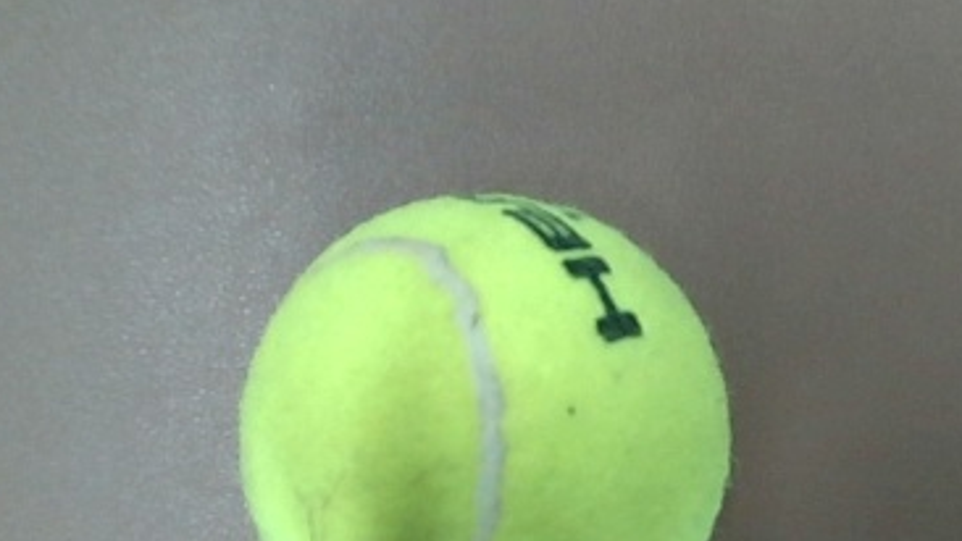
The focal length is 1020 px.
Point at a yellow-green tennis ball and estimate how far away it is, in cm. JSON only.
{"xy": [487, 424], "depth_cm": 11.4}
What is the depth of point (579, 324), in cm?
11.9
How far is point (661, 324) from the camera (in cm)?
12.6
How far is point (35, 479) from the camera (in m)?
0.172
